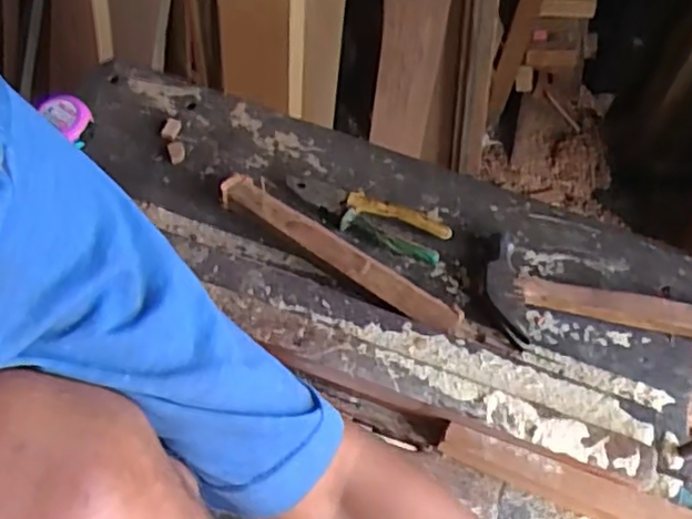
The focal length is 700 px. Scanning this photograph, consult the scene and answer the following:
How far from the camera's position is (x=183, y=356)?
28.0 cm

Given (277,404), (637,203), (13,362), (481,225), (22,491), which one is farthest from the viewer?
(637,203)

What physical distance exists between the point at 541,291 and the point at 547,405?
0.137 metres

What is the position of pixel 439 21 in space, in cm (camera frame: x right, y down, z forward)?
(18.0, -45.6, 135.1)

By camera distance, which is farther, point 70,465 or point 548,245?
point 548,245

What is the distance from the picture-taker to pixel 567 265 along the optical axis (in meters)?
0.817

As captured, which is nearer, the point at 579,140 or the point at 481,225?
the point at 481,225

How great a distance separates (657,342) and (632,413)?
12.7 centimetres

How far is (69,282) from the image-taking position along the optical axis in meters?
0.246

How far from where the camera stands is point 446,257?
80.5cm

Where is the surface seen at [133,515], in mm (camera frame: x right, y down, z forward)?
(-67, 80, 221)

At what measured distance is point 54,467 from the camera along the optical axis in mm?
212

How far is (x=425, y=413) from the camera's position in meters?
0.663

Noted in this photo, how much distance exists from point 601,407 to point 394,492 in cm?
38.8

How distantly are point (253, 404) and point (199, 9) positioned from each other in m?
1.409

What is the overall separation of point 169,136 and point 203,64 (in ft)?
2.642

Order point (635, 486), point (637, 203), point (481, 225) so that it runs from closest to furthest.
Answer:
point (635, 486)
point (481, 225)
point (637, 203)

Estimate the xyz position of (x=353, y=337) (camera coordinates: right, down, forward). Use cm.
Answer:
(0.7, 7.6, 68.8)

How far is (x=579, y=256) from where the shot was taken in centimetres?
81.8

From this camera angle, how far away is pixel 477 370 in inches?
26.77

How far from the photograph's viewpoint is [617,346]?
0.763 m

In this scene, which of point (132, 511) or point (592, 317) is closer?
point (132, 511)

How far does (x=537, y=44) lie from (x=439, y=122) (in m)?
0.300
